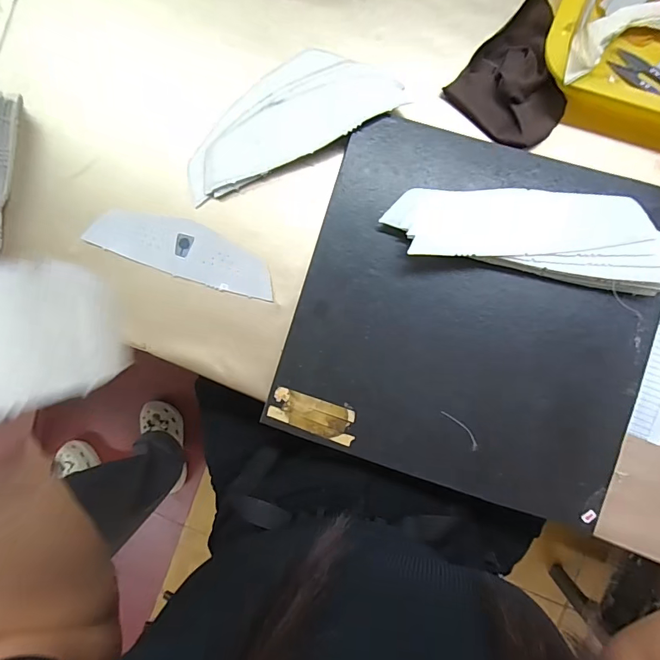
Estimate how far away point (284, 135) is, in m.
0.394
